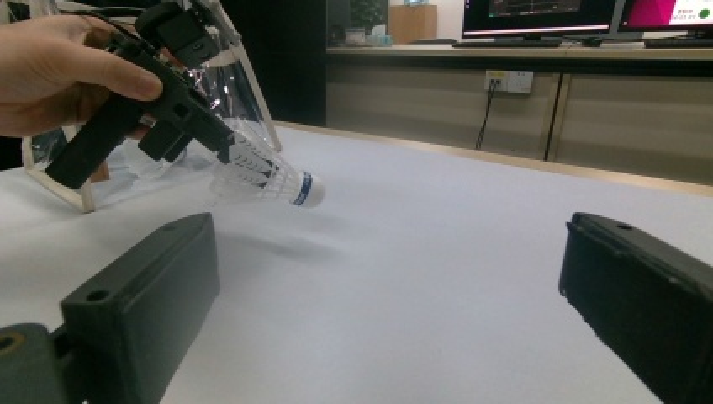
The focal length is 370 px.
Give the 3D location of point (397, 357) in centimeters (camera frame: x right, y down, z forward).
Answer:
(2.2, 8.0, 18.8)

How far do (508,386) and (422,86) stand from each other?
1.522 meters

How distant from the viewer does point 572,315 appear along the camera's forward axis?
21.1cm

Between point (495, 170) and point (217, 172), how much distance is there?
12.22 inches

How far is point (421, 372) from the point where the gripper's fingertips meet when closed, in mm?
105

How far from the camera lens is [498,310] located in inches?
8.54

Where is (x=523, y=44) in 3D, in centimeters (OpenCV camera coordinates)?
(64.2, -59.9, 138.9)

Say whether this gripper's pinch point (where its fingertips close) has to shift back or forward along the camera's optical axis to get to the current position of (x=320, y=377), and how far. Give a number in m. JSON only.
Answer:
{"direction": "forward", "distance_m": 0.065}

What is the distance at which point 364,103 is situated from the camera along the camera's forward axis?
175.5cm

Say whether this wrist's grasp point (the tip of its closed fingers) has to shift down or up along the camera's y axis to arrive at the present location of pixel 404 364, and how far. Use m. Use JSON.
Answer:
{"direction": "down", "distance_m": 0.076}

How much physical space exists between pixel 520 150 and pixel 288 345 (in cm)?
144.1

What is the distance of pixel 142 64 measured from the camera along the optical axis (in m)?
0.231

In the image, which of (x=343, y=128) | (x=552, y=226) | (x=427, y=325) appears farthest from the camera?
(x=343, y=128)

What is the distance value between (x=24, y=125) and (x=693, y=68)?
1525 mm

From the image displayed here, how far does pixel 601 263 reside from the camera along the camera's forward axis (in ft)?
0.237

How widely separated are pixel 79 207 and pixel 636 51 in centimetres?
142.3

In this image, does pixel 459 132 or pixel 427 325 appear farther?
pixel 459 132

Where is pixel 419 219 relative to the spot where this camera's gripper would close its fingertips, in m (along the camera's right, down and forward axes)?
(0.048, 0.010, 0.212)

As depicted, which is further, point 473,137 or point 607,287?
point 473,137

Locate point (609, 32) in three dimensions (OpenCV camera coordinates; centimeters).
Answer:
(95.5, -63.4, 136.4)

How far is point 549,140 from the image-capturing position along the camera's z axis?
4.483 ft

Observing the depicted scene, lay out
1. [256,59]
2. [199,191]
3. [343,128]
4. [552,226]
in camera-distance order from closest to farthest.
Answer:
[552,226] → [199,191] → [256,59] → [343,128]

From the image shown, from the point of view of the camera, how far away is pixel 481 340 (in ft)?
0.643

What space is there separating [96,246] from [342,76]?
161.5 centimetres

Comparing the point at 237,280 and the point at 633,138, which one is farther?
the point at 633,138

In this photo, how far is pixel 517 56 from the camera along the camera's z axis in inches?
51.91

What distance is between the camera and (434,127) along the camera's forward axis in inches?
62.99
